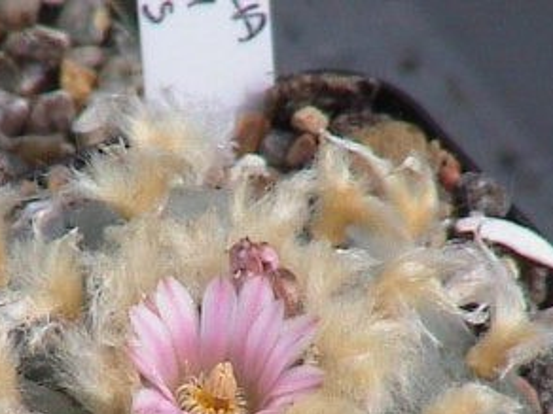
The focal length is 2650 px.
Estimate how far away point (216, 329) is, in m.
0.296
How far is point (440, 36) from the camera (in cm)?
42.8
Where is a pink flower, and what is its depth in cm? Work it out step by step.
Pixel: (218, 360)
Opposite edges: (135, 363), (317, 367)
Apparent size = sqrt((317 - 135)^2 + (367 - 363)^2) = 182 px
Real size: about 2.0 cm
Distance = focal length * real size / apparent size = 2650 * 2.0 / 182 = 29.1 cm
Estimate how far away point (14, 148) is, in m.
0.395
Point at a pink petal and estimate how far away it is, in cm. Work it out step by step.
Pixel: (178, 322)
Opposite edges: (167, 278), (192, 373)
Apparent size = sqrt((192 - 167)^2 + (373 - 278)^2) = 98 px
Real size: about 1.1 cm
Distance = focal length * real size / apparent size = 2650 * 1.1 / 98 = 29.7 cm
